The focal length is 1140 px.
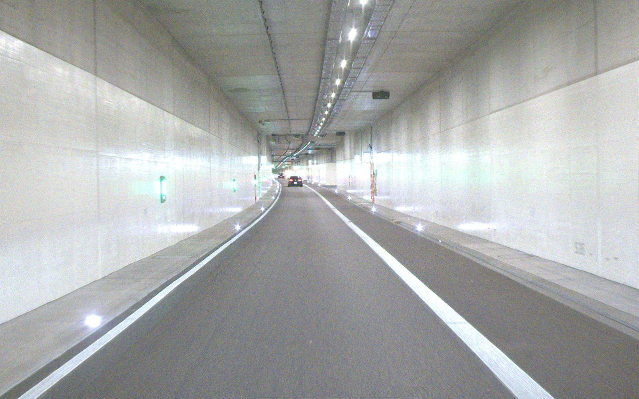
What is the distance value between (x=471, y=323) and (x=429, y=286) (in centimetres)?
434

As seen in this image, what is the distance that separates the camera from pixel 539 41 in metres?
22.2

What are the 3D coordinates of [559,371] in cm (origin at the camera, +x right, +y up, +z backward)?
(201, -145, -945)

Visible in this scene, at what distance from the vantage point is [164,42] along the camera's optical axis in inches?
931

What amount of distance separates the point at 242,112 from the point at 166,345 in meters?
38.4

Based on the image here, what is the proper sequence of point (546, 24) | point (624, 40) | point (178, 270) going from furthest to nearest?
point (546, 24) > point (178, 270) > point (624, 40)

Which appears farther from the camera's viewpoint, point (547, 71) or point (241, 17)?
point (241, 17)

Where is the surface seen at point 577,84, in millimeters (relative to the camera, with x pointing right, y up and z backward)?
(4335, 1841, -19008)

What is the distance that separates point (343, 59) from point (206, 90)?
171 inches

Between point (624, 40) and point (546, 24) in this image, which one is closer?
point (624, 40)

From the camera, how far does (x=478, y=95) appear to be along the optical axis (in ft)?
99.4

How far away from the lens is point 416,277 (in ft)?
60.8

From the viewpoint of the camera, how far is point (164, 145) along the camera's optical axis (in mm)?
23304

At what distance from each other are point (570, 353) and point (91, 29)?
8.74m

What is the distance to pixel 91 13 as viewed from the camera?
16.0 m

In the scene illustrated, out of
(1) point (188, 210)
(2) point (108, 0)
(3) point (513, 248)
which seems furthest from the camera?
(1) point (188, 210)

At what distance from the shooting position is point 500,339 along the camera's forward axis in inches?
441

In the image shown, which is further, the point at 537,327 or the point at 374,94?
the point at 374,94

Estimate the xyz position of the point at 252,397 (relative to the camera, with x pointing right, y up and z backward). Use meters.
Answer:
(-0.46, -1.45, -8.22)

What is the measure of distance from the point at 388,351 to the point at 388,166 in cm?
5580

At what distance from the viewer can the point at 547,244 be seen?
21.8m

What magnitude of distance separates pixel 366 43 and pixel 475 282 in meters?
12.2

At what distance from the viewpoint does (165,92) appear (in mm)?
23577
